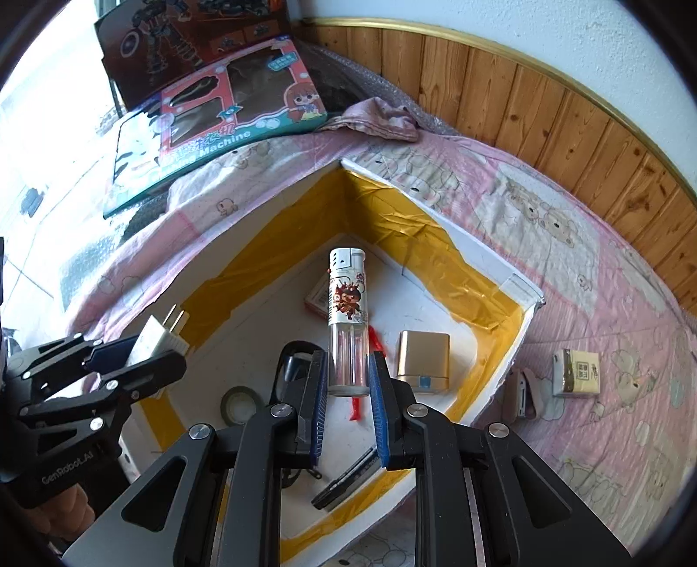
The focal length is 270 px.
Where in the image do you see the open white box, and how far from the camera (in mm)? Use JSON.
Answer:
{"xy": [521, 288], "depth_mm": 179}

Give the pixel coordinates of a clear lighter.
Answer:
[347,314]

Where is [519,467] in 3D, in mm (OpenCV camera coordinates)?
(48, 49, 50)

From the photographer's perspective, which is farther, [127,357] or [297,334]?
[297,334]

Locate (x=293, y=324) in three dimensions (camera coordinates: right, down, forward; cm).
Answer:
(-5.7, 3.9, 29.0)

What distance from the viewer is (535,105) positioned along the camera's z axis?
296 mm

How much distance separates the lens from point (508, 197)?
378 mm

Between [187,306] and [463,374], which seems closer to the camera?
[187,306]

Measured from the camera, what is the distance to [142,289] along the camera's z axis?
12.95 inches

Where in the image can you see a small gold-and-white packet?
(575, 370)

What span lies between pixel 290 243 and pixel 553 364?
0.35 meters

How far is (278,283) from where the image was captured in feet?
0.99

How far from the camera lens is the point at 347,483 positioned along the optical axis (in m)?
0.20

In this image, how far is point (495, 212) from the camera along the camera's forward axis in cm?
36.2

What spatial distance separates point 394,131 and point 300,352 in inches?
16.21

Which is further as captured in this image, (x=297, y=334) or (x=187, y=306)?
(x=297, y=334)

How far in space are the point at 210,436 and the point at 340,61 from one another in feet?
2.22

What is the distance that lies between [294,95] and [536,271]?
49.7 cm

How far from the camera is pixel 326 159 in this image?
433 millimetres

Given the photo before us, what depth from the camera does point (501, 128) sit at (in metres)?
0.38
